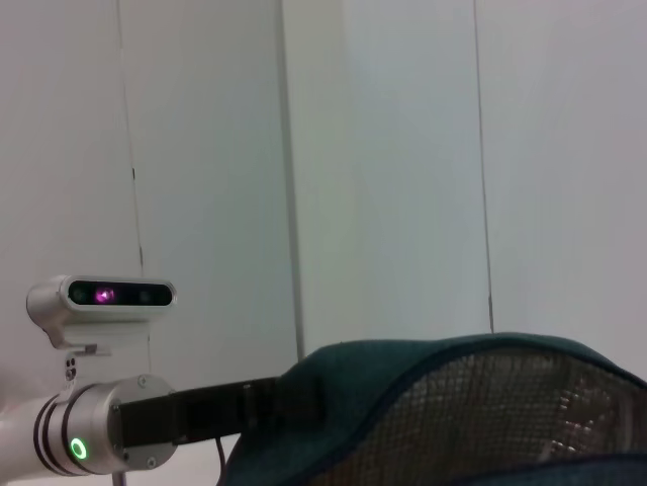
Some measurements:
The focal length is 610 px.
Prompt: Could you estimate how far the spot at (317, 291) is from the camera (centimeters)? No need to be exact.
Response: 136 cm

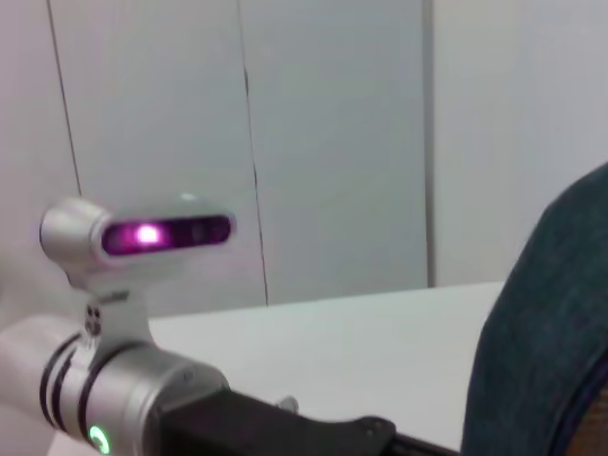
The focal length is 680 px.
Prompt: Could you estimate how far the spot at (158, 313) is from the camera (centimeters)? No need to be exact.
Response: 145 cm

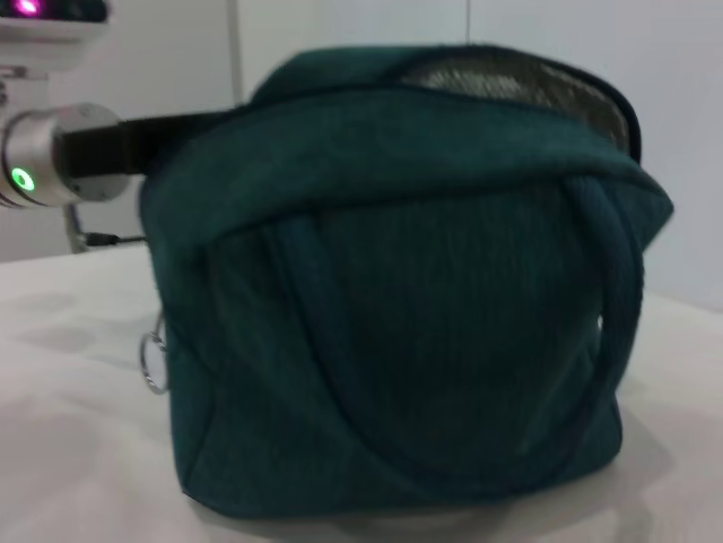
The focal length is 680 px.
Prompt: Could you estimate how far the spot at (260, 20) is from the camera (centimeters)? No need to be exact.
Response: 123 cm

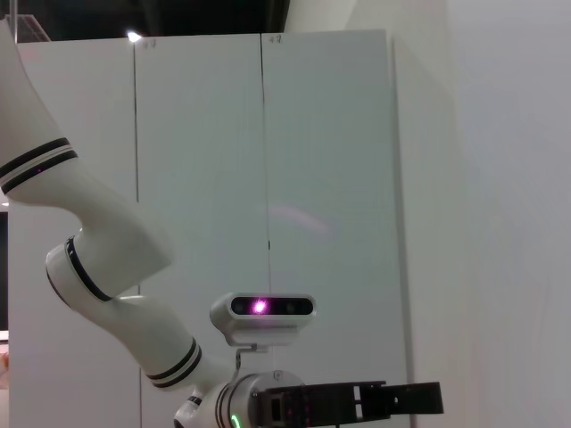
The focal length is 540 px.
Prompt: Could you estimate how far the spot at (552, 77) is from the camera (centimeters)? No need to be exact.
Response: 77 cm

